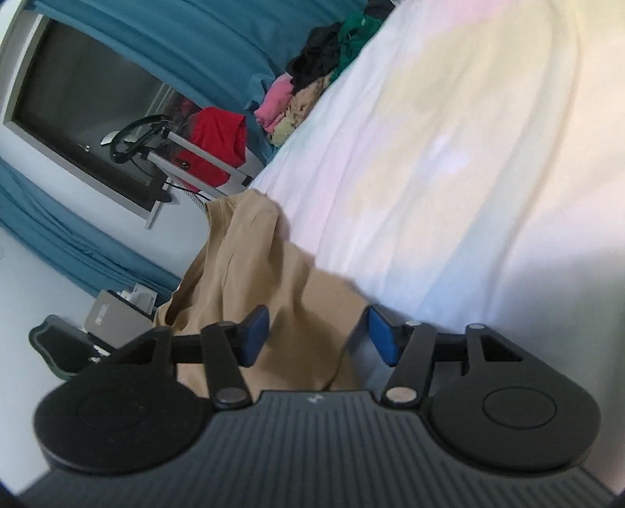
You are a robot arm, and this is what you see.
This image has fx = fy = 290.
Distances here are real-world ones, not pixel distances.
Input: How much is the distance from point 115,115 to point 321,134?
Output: 1724 mm
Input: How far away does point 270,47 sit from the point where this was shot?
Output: 1174 mm
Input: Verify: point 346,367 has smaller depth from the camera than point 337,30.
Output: Yes
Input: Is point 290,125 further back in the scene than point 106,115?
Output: No
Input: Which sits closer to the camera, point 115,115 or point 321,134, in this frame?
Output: Point 321,134
